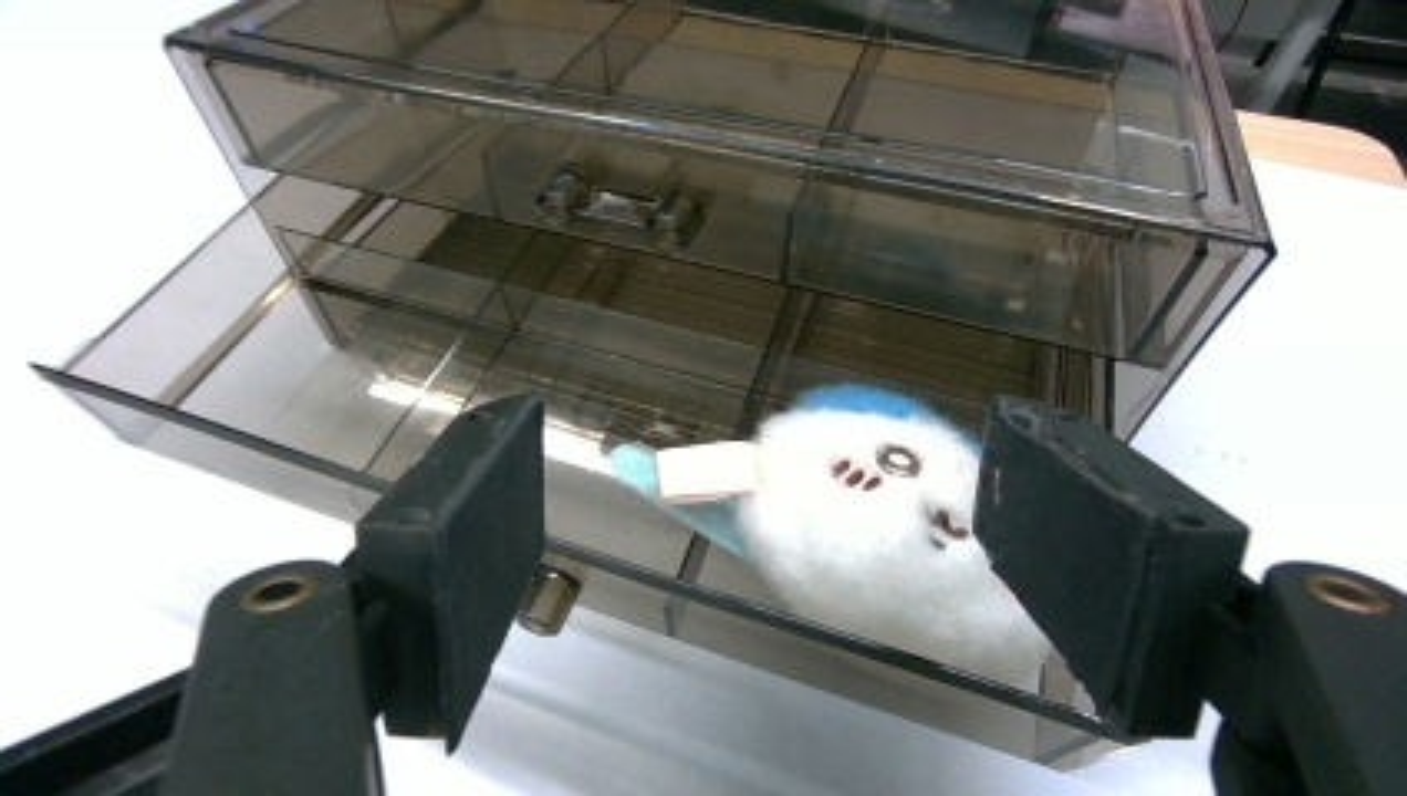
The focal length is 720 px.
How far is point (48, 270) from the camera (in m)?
0.272
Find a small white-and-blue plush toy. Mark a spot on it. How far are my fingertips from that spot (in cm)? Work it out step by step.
Where the fingertips would meet: pixel (759, 439), depth ≈ 11.2 cm
Small white-and-blue plush toy: pixel (851, 522), depth ≈ 11.9 cm
Ahead = object depth - fingertip depth = 11.9 - 11.2 = 0.7 cm
Right of the fingertips ≈ 1.6 cm
Down from the fingertips ≈ 1.4 cm
Distance = √(ahead² + right² + down²) = √(0.7² + 1.6² + 1.4²) = 2.2 cm
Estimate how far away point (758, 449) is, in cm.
13.2
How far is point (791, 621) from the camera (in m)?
0.121
